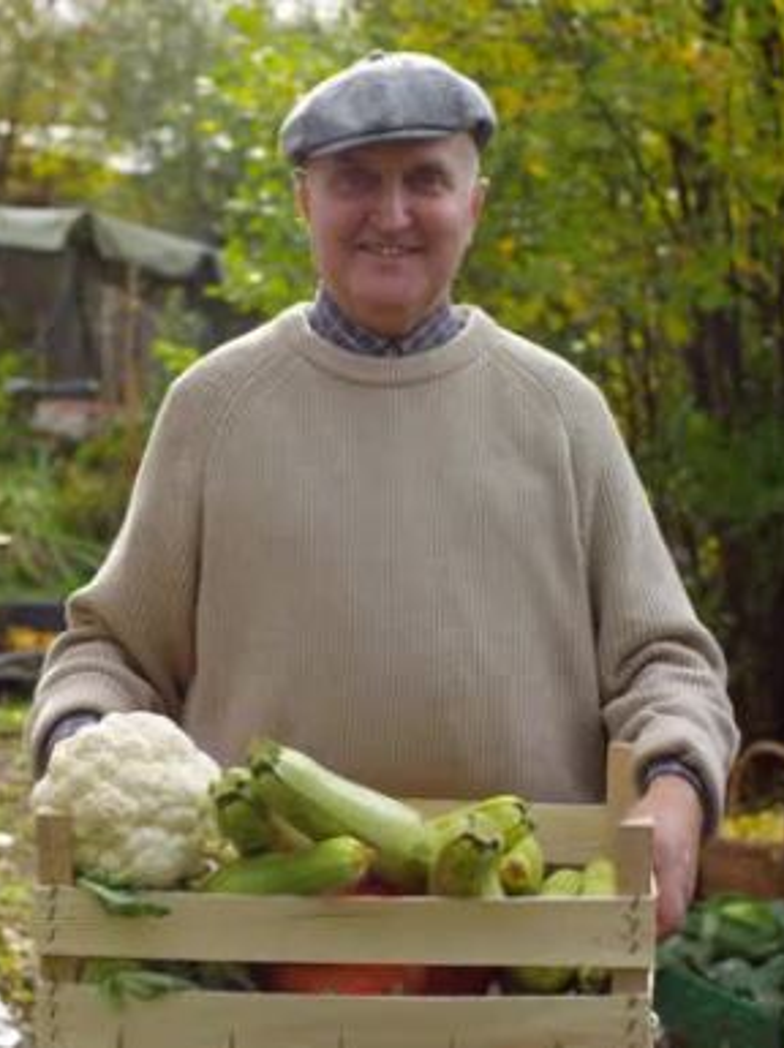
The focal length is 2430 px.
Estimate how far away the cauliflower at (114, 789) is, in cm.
221.5
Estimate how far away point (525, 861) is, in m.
2.193
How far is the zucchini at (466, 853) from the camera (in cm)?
214.1
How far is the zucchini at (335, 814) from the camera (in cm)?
220.1
